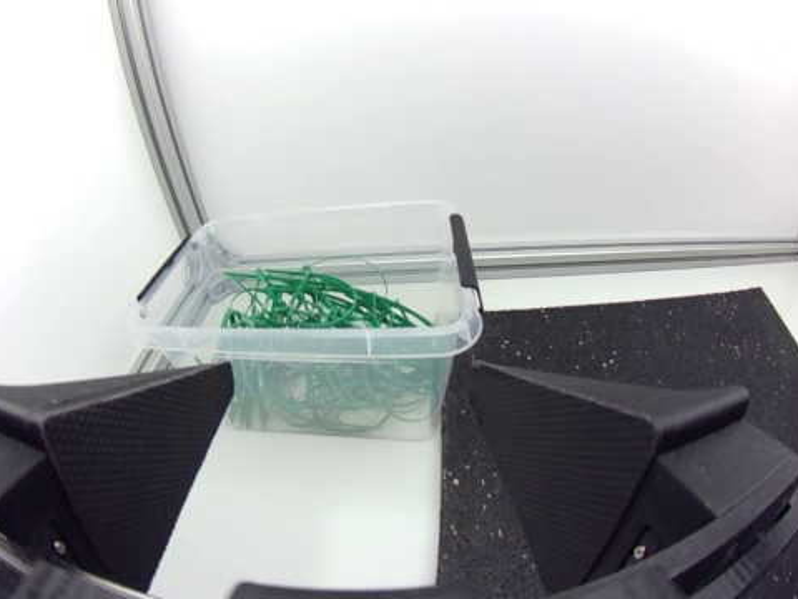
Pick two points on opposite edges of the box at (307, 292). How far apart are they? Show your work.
Real size ≈ 23.0 cm
Edges: (307, 212), (307, 431)
Size in the image = 431 - 212 = 219 px
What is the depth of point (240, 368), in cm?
30.1
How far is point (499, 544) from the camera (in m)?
0.229
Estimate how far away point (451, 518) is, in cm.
26.0
